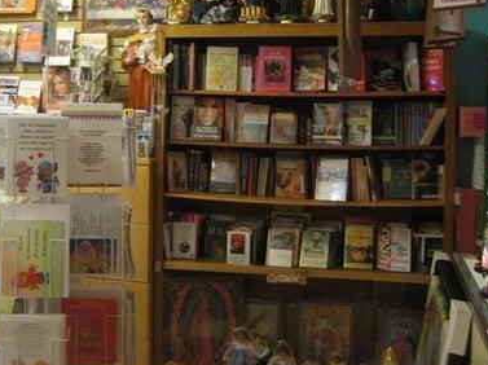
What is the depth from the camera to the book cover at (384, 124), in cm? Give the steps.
Opposite edges: (384, 103), (384, 145)
Physical size across the view ≈ 25.2 cm
Size in the image = 145 - 103 = 42 px
Focal length ≈ 600 px
Depth = focal length · physical size / size in the image = 600 · 25.2 / 42 = 360.0 cm
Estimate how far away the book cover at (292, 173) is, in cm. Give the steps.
Opposite edges: (290, 153), (290, 198)
Physical size across the view ≈ 28.6 cm
Size in the image = 198 - 153 = 45 px
Depth = focal length · physical size / size in the image = 600 · 28.6 / 45 = 381.3 cm
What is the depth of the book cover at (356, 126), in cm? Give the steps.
Opposite edges: (358, 100), (358, 145)
Physical size across the view ≈ 27.3 cm
Size in the image = 145 - 100 = 45 px
Depth = focal length · physical size / size in the image = 600 · 27.3 / 45 = 364.0 cm
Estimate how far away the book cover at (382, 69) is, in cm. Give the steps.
Opposite edges: (384, 48), (384, 91)
Physical size across the view ≈ 26.2 cm
Size in the image = 91 - 48 = 43 px
Depth = focal length · physical size / size in the image = 600 · 26.2 / 43 = 365.6 cm
